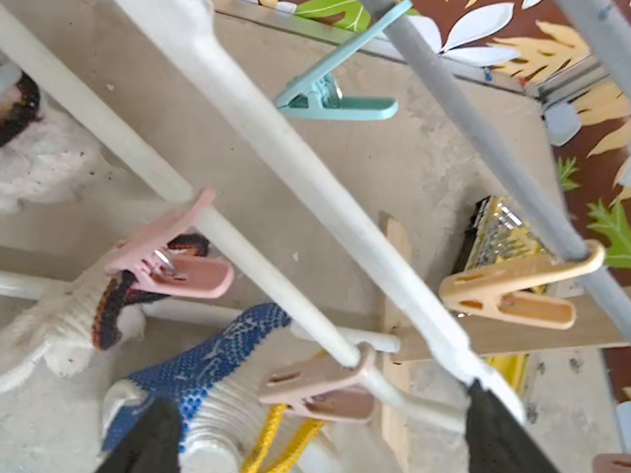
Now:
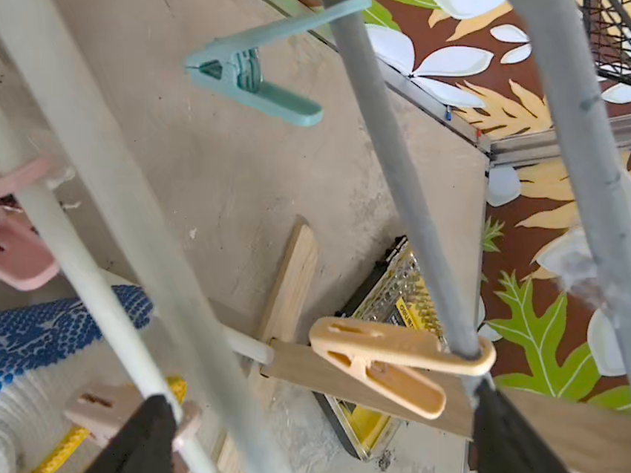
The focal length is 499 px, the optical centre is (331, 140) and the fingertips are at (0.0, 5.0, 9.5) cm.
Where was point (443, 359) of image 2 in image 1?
[560, 268]
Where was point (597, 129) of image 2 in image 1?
[619, 30]
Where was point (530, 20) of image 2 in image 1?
out of view
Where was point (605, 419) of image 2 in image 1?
out of view
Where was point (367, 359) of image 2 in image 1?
[495, 296]
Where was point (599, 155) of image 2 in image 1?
[627, 49]
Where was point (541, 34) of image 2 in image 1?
out of view
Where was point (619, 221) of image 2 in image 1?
out of view
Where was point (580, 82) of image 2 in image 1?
out of view
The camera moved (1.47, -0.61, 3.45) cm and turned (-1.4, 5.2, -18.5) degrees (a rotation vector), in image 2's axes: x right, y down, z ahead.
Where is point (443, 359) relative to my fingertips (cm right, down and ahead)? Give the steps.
Match in image 1: (560, 268)
Lens distortion: small, but non-square pixels can throw off triangulation
Depth ≈ 18.2 cm
Right of the camera ≈ 4.1 cm
Down from the camera ≈ 7.5 cm
From the fingertips = (right, down, depth) − fingertips = (4.1, 7.5, 18.2) − (0.0, 5.0, 9.5) = (4.1, 2.5, 8.7) cm
Would the fingertips close on that exact spot? no
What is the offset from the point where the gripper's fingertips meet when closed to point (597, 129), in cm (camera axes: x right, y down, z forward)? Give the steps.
Match in image 1: (619, 30)
Lens distortion: small, but non-square pixels can throw off triangulation
Depth ≈ 11.8 cm
Right of the camera = (x − centre x) × depth / focal length = (597 − 331) × 11.8 / 499 = 6.3 cm
Down from the camera = (y − centre y) × depth / focal length = (129 − 140) × 11.8 / 499 = -0.3 cm
From the fingertips = (right, down, depth) − fingertips = (6.3, -0.3, 11.8) − (0.0, 5.0, 9.5) = (6.3, -5.3, 2.3) cm
Would the fingertips close on that exact spot? no
